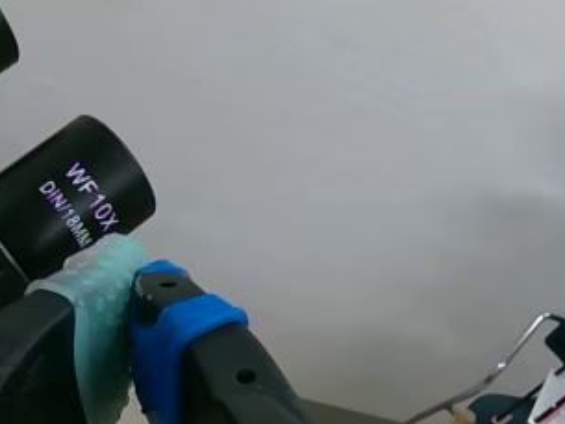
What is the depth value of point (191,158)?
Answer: Approximately 125.3 centimetres.
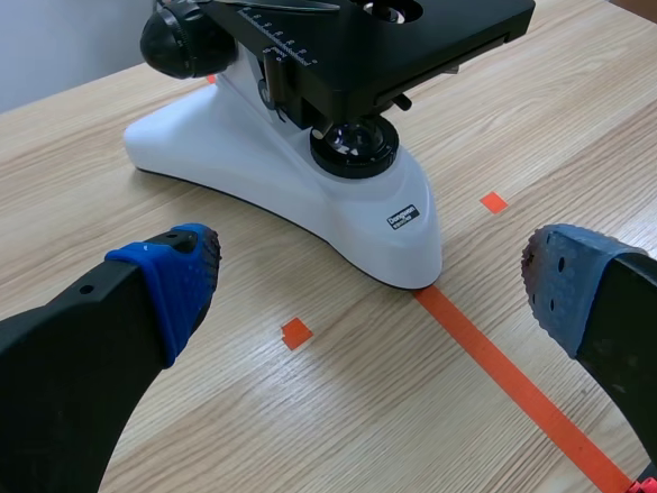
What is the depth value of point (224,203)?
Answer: Approximately 39.8 centimetres.
